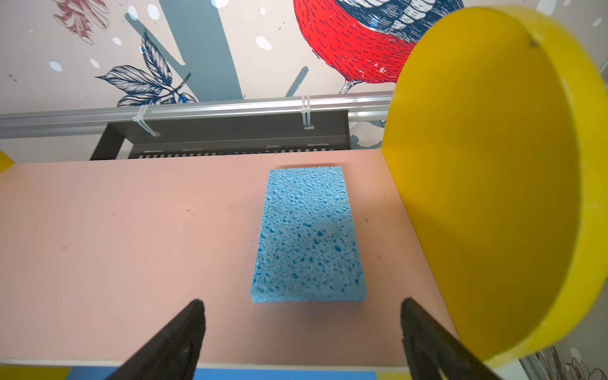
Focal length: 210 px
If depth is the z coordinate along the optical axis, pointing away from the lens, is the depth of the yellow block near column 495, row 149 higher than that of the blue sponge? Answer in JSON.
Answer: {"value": "no"}
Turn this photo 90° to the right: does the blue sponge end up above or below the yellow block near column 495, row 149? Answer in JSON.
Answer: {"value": "above"}
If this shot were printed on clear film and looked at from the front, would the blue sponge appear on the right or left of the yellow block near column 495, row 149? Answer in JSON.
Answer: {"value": "left"}
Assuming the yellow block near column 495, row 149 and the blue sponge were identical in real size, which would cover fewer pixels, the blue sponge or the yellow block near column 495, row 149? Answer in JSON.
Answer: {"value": "the blue sponge"}
